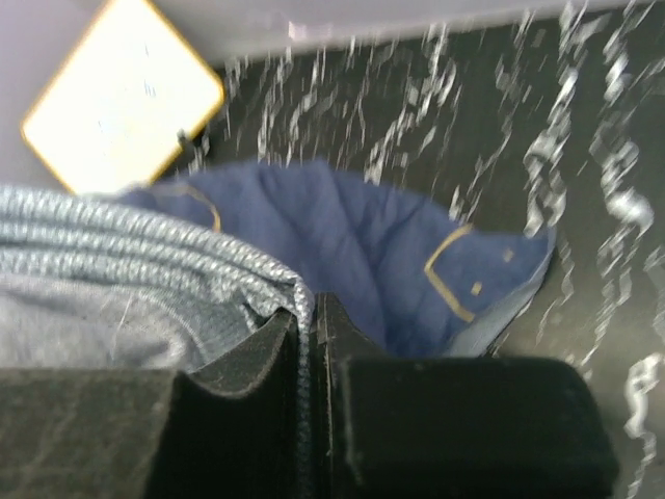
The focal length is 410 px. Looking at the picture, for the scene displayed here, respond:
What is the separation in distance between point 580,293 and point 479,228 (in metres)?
0.09

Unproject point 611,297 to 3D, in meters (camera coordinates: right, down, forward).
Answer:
(0.194, 0.031, 0.282)

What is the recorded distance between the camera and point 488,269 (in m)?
0.32

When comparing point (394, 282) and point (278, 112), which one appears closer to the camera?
point (394, 282)

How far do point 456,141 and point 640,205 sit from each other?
0.15 metres

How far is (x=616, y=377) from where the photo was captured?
0.27m

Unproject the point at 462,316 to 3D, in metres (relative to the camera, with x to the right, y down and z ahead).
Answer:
(0.103, 0.050, 0.324)

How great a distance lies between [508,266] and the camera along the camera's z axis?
0.32 metres

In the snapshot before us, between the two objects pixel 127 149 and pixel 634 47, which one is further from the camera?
pixel 127 149

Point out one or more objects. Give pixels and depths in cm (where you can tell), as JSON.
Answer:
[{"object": "board", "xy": [120, 99]}, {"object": "table", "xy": [582, 156], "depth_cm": 31.4}]

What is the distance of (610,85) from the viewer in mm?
315

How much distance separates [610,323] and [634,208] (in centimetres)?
8.4

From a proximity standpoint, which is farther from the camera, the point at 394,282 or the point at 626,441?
the point at 394,282

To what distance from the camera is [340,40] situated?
494 millimetres

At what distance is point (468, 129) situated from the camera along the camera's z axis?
37.2 cm

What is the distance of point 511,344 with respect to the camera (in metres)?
0.31

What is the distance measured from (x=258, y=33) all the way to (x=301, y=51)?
86 mm

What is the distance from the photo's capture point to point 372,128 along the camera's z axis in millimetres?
432
